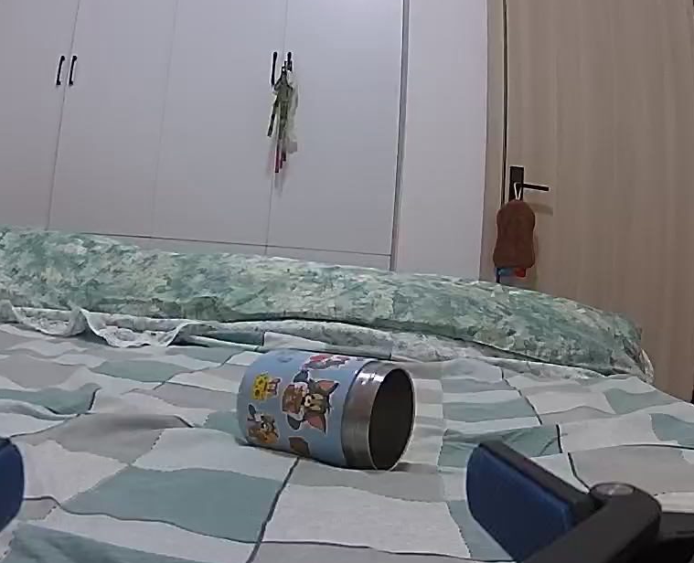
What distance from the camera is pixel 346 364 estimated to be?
0.473 m

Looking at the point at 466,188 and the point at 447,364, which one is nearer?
the point at 447,364

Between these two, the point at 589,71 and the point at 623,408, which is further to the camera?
the point at 589,71

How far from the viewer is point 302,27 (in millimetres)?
2367

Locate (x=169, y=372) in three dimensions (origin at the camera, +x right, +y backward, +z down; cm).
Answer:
(-20.5, -76.8, 10.6)

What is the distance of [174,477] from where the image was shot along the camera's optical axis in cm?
38.0

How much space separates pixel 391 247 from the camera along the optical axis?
91.11 inches

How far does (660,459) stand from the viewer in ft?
1.503

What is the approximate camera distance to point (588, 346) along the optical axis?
1127 mm

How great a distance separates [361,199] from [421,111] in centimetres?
38.2

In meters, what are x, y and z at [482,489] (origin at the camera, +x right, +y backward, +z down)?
(0.028, -0.131, 0.041)

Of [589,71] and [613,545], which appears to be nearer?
[613,545]

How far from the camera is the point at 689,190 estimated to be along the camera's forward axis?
7.408ft

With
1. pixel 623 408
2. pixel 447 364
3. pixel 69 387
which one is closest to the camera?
pixel 69 387

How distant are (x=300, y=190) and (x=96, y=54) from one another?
98.9 cm

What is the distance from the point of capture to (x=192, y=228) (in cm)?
236.1

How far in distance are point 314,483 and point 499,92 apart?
2141mm

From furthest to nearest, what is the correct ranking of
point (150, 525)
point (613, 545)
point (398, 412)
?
point (398, 412) → point (150, 525) → point (613, 545)

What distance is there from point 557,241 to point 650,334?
47.8cm

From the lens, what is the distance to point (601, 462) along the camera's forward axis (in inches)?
17.96

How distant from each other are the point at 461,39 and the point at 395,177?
0.573 meters

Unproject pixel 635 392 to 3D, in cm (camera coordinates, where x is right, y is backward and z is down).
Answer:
(36.3, -78.6, 13.5)

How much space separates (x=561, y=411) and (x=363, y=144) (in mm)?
1763
